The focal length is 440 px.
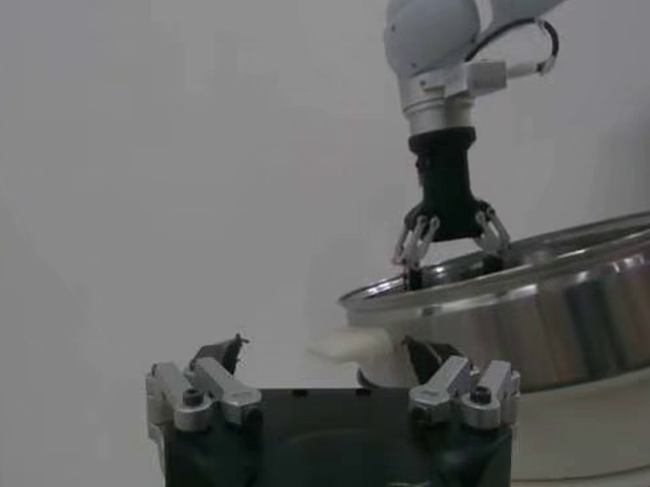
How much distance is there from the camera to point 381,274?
0.703m

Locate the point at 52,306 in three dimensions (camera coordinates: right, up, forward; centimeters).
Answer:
(-34.7, -8.0, 53.2)

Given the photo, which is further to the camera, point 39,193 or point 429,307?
point 39,193

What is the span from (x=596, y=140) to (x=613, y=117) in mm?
79

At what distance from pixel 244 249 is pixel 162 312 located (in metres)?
0.143

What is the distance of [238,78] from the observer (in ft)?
2.148

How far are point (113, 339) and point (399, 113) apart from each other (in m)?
0.564

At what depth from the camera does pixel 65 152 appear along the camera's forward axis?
0.557m

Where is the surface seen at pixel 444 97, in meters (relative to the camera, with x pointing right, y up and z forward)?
(0.111, 0.137, 0.420)

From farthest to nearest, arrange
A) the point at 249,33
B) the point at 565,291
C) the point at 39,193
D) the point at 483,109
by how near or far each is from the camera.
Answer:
the point at 483,109 → the point at 249,33 → the point at 39,193 → the point at 565,291

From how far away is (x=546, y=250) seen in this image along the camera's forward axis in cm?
49.8

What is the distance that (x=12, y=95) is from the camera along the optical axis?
54.3cm

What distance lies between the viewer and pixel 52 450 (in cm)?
51.5

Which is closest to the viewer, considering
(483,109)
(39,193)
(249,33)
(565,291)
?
(565,291)

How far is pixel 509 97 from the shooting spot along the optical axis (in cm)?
85.5

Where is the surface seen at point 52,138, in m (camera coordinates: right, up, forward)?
(-0.359, 0.139, 0.554)

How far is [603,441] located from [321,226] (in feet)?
1.547

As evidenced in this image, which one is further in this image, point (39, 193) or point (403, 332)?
point (39, 193)

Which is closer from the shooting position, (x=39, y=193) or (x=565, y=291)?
(x=565, y=291)

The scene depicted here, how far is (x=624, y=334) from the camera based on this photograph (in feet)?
0.833

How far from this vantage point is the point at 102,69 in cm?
58.6

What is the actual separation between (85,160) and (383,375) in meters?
0.483

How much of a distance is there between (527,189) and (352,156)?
1.191 ft
